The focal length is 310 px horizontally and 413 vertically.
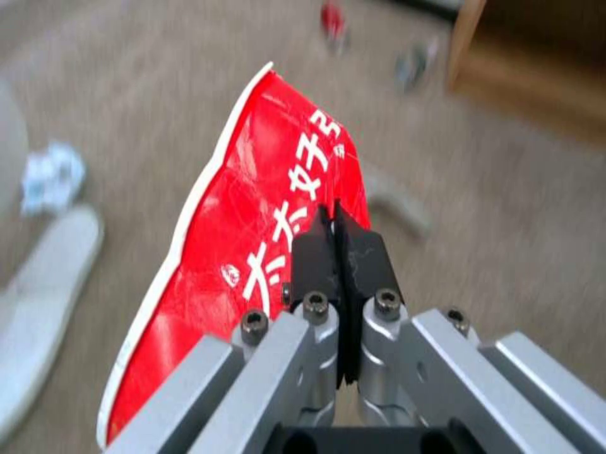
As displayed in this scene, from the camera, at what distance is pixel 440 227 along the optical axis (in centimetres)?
62.4

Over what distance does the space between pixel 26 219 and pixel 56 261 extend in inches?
5.22

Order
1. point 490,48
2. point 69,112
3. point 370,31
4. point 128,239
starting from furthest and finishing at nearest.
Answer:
point 370,31
point 490,48
point 69,112
point 128,239

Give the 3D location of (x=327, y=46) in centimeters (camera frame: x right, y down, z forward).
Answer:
(6.8, -40.3, 91.5)

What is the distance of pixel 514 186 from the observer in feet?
2.30

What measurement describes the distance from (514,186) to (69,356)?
882 mm

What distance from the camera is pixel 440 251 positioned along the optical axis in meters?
0.59

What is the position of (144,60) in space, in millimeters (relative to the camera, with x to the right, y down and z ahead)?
(-421, -328, 804)

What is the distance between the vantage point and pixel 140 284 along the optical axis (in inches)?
19.59

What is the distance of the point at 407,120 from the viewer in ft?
2.58

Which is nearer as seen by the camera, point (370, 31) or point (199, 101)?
point (199, 101)

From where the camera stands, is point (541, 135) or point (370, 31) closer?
point (541, 135)

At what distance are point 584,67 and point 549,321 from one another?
0.53 m

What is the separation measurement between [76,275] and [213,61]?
1.791ft

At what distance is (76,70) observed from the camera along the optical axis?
75.7cm

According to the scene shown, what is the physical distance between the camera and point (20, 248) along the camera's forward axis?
508 mm

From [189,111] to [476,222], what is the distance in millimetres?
666

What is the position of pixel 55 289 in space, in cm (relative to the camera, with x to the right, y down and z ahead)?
(-36.7, 7.0, 44.9)

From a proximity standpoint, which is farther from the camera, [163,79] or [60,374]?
[163,79]

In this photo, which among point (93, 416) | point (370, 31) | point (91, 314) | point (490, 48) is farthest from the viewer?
point (370, 31)

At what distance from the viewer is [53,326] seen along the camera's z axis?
1.384ft

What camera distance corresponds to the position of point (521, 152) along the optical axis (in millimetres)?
722

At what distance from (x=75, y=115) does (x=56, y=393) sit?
47.7 centimetres
